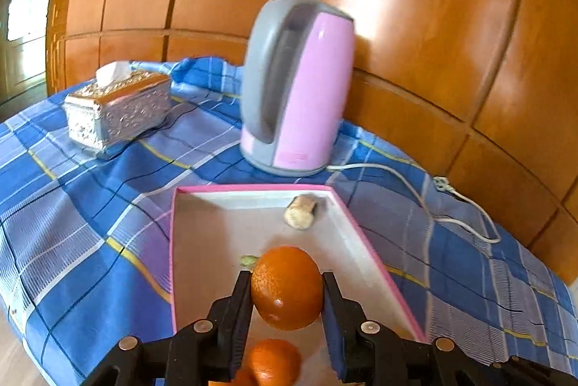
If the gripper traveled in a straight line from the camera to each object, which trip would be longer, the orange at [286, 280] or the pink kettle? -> the pink kettle
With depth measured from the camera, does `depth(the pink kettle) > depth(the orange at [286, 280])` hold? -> yes
